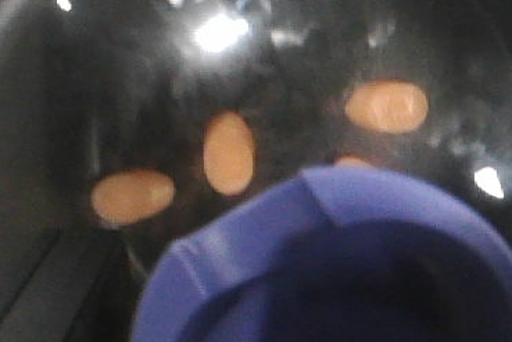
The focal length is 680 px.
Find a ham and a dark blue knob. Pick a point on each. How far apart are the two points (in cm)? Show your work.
Ham: at (389, 106), depth: about 22.6 cm
Dark blue knob: at (342, 331), depth: about 9.9 cm
Difference in the image plane: about 4.1 cm
Depth difference = 22.6 - 9.9 = 12.7 cm
Distance = sqrt(difference in the image plane^2 + depth difference^2) = sqrt(4.1^2 + 12.7^2) = 13.3 cm
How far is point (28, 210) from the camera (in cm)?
17.9
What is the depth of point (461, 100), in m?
0.217
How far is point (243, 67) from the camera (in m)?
0.220
